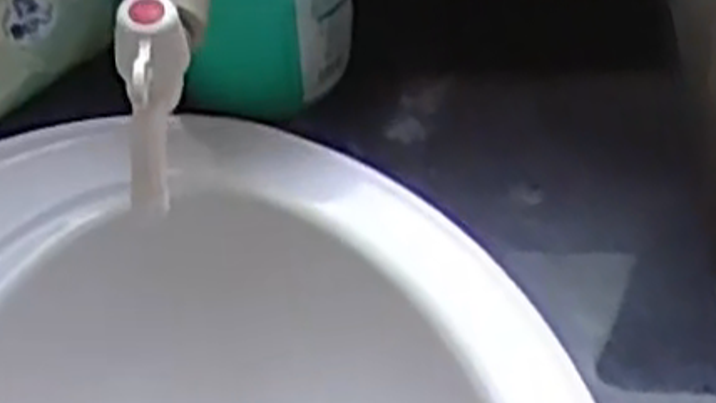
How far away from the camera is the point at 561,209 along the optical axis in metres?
0.71

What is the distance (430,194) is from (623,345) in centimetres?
12.4

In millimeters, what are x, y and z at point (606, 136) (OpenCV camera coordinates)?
(137, -36, 748)

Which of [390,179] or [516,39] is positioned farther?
[516,39]

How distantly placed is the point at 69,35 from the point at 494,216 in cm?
24.8

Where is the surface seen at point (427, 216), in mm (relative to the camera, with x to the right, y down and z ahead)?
(36, 8, 694)

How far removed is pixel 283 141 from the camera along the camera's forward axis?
712 mm

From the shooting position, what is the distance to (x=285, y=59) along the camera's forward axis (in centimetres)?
71.8

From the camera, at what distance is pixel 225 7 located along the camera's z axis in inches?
25.94

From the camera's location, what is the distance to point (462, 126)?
73.5cm

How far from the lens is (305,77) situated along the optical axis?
74.0cm

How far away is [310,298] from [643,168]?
19.9 centimetres

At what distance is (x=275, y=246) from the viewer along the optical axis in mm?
686

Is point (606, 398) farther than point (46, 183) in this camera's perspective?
No

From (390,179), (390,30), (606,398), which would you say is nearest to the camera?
(606,398)

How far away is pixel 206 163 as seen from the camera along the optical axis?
70.0 cm

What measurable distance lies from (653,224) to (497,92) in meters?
0.11

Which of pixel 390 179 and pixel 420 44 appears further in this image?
pixel 420 44

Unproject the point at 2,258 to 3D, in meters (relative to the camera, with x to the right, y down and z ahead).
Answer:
(-0.182, 0.029, 0.673)

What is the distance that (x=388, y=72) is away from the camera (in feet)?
2.48

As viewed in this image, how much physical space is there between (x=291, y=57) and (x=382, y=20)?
84mm

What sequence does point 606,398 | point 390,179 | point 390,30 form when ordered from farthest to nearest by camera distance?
point 390,30, point 390,179, point 606,398
